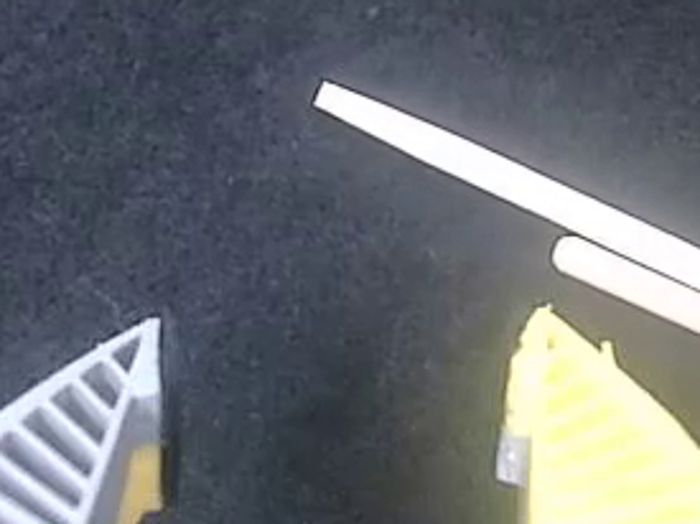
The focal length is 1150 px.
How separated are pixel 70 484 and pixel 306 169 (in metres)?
0.081

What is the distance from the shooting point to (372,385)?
172 mm

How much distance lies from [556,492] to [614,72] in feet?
0.322

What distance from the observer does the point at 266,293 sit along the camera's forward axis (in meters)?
0.172

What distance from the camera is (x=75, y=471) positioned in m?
0.109

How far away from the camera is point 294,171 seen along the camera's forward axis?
17.8cm

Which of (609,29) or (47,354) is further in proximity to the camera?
(609,29)

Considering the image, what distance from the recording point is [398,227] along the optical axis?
0.584ft

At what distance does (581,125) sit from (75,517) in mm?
113

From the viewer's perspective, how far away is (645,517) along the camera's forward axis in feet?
0.346

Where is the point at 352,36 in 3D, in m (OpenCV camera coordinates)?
(0.000, -0.036, 0.185)

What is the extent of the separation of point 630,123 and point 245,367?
0.241 feet

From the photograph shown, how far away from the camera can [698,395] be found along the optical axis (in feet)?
0.582

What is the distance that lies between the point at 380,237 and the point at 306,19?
38 millimetres

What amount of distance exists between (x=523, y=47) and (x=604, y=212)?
0.030m

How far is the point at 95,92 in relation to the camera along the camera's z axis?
6.91 inches

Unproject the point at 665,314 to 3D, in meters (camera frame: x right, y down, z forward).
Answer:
(0.048, 0.008, 0.179)

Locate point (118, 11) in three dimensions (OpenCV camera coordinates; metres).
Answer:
(-0.037, -0.040, 0.180)

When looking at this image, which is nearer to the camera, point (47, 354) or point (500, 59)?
point (47, 354)

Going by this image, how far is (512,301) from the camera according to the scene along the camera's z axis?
17.8 centimetres
